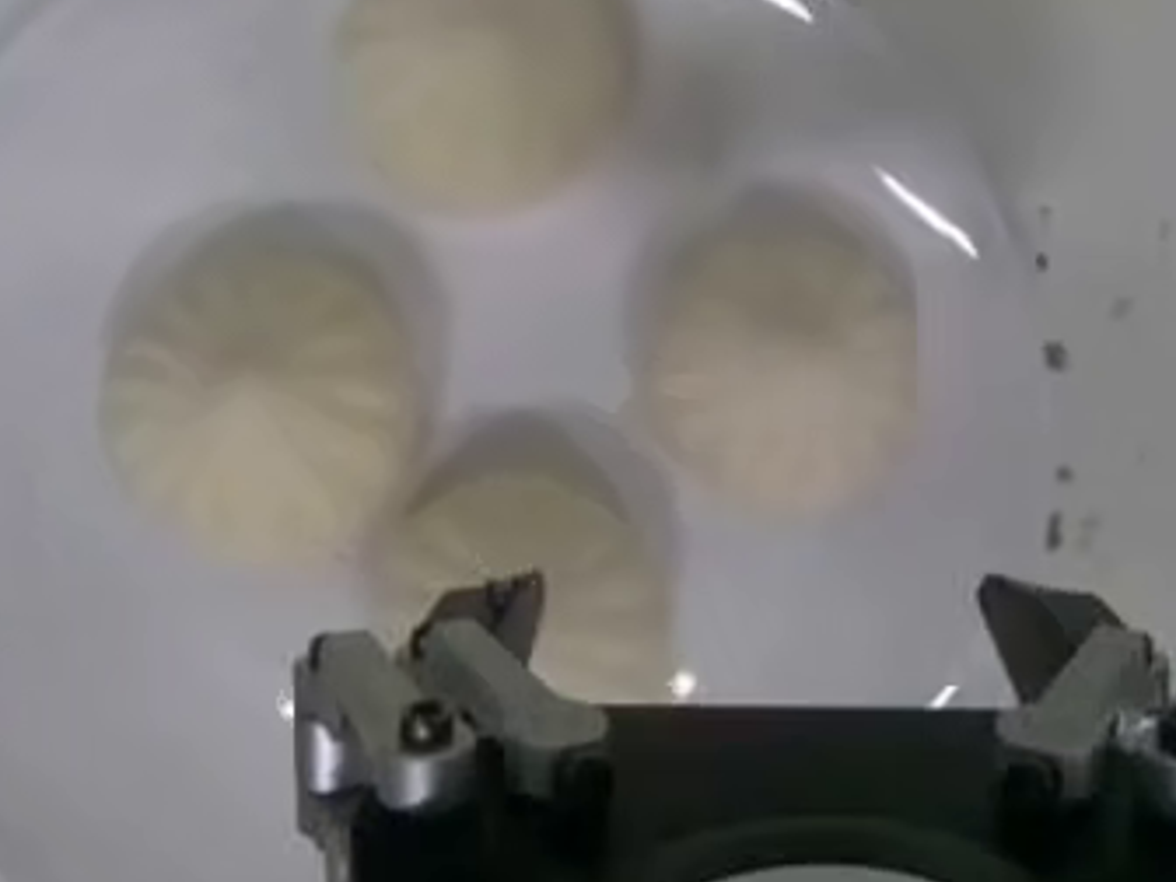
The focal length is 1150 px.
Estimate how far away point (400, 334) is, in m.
0.322
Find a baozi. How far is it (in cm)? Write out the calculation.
Pixel: (778, 355)
Edges: (777, 190), (777, 512)
Size in the image = 512 − 190 = 322 px
True size ≈ 9.5 cm
Distance from the camera = focal length × true size / size in the image = 1150 × 9.5 / 322 = 33.9 cm
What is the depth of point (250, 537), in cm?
30.8
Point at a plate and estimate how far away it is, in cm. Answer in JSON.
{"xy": [19, 607], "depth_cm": 28.9}
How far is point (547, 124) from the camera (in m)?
0.332
